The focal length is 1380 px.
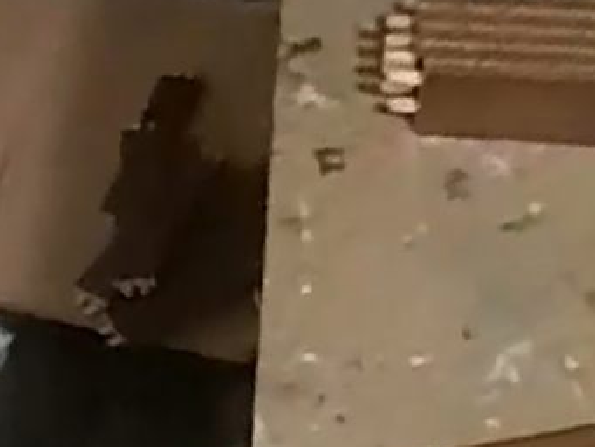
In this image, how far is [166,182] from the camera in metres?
1.566

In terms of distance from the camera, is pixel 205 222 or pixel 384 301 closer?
pixel 384 301

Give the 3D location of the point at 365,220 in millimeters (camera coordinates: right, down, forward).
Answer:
(36, -1, 741)

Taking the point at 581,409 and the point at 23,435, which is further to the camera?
the point at 23,435

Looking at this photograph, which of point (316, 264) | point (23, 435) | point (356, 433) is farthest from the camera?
point (23, 435)

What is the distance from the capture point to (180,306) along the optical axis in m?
1.515

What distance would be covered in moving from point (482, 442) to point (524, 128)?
19.3 cm

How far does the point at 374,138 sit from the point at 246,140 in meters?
0.857

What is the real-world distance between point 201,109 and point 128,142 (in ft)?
0.342

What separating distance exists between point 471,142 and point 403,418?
0.594ft

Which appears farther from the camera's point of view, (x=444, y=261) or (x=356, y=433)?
(x=444, y=261)

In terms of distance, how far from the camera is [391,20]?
78.4cm

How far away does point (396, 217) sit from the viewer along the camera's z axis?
74.0cm

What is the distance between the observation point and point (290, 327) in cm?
68.7

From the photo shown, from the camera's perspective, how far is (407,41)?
0.769m

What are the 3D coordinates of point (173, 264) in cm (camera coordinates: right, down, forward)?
(-13.7, 4.5, 151.2)

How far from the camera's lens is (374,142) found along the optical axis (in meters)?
0.777

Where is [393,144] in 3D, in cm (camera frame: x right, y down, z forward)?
(5.3, -4.4, 77.6)

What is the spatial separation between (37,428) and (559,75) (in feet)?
3.038

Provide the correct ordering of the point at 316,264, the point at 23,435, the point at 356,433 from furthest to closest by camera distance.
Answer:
the point at 23,435 > the point at 316,264 > the point at 356,433

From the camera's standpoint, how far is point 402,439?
0.653 metres

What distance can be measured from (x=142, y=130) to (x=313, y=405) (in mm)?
1014

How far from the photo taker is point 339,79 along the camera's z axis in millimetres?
799
